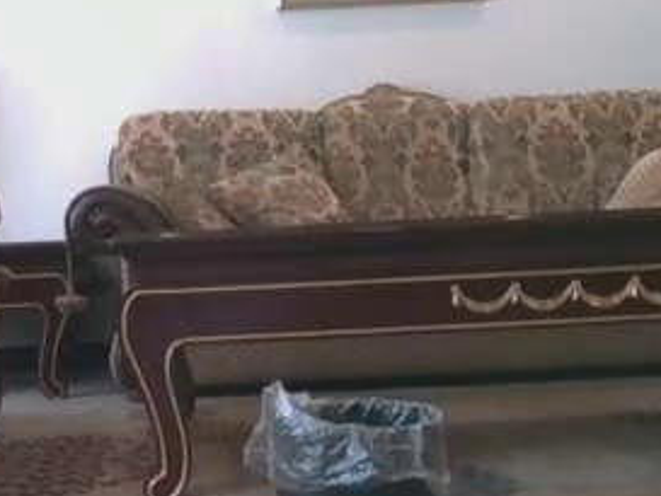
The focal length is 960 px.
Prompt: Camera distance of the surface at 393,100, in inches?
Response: The surface at 393,100 sits about 147.4 inches away.

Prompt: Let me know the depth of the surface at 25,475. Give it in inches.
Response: Estimated at 78.7 inches.

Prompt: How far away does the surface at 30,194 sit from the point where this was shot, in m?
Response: I'd say 3.758 metres.

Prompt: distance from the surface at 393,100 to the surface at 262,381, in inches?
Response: Around 52.7 inches, point to point.

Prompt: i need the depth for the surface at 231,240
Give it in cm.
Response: Maybe 174.8 centimetres.

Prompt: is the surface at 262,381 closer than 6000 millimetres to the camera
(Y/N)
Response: Y.

